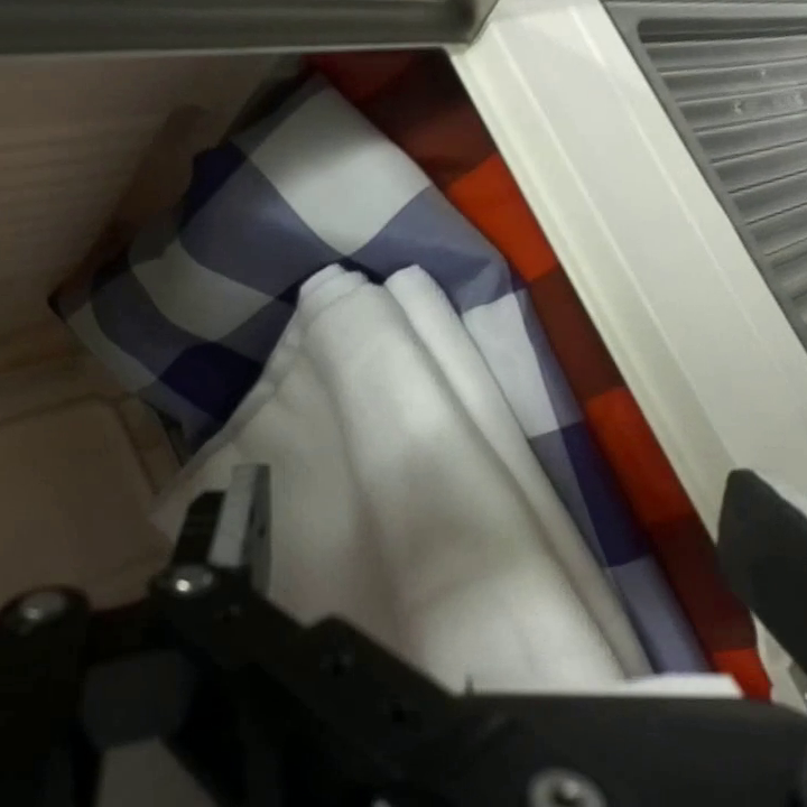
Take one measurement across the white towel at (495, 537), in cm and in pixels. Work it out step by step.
Real size ≈ 15.1 cm
Edge pixels: (260, 379), (631, 628)
Apparent size = √((631 − 260)² + (628 − 379)²) = 447 px
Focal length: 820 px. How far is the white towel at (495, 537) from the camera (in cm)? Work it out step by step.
Depth = focal length × real size ÷ apparent size = 820 × 15.1 ÷ 447 = 27.7 cm
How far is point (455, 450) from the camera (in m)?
0.254
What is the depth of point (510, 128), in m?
0.226
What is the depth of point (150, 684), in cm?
11.1
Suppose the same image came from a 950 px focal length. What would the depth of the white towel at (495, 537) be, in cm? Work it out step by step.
Depth = focal length × real size ÷ apparent size = 950 × 15.1 ÷ 447 = 32.1 cm
